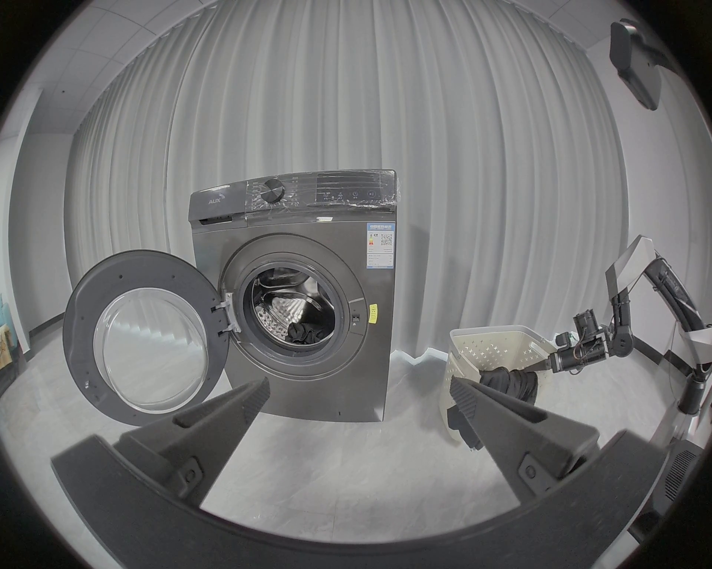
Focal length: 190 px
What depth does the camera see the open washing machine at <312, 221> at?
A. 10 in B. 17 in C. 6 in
B.
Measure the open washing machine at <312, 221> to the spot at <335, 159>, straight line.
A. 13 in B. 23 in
B.
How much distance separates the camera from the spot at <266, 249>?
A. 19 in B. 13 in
A.
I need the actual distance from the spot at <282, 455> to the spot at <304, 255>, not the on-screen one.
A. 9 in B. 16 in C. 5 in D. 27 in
D.
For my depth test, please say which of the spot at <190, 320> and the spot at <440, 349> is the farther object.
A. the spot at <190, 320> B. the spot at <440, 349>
B.
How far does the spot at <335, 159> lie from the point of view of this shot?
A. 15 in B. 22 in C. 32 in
C.
